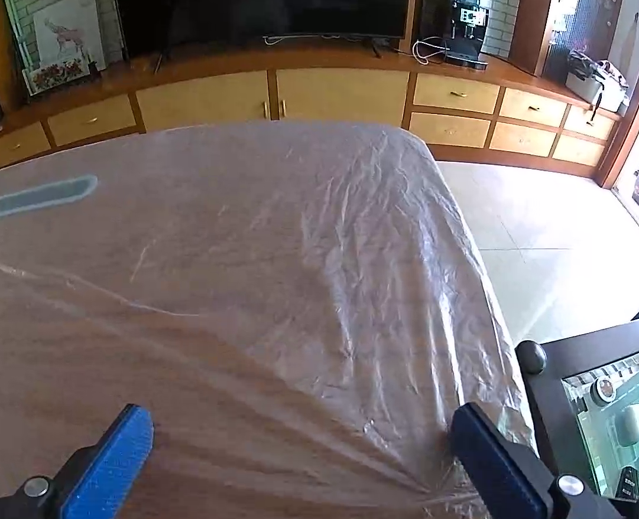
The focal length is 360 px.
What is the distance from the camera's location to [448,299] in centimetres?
14.1

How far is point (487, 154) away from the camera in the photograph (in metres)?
1.70

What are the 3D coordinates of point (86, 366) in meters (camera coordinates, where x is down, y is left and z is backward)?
(0.038, 0.090, -0.114)

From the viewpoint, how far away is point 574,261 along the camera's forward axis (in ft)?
4.26

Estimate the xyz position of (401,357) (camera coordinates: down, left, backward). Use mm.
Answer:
(34, -29, -122)

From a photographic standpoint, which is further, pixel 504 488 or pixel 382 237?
pixel 382 237

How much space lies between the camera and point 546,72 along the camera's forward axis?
1575 millimetres

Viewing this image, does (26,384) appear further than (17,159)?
No

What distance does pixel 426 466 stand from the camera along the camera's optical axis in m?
0.10

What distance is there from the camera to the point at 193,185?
190mm

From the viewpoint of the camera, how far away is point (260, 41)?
149.2 cm

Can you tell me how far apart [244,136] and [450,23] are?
1609 millimetres

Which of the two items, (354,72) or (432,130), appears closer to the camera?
(354,72)

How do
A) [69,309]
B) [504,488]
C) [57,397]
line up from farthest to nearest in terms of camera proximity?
[69,309]
[57,397]
[504,488]

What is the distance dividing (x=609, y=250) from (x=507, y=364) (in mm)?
1855

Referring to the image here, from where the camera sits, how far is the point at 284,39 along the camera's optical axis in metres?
1.52

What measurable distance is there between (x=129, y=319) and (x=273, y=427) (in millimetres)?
73

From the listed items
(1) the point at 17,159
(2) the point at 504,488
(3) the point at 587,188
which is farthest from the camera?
(3) the point at 587,188

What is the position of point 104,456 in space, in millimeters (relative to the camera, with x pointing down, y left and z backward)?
(48, 54, -70)

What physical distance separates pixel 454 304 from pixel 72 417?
0.15 m

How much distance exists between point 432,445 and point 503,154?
196.8 centimetres

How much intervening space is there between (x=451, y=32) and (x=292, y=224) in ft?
5.53

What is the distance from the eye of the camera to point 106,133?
1.36 meters
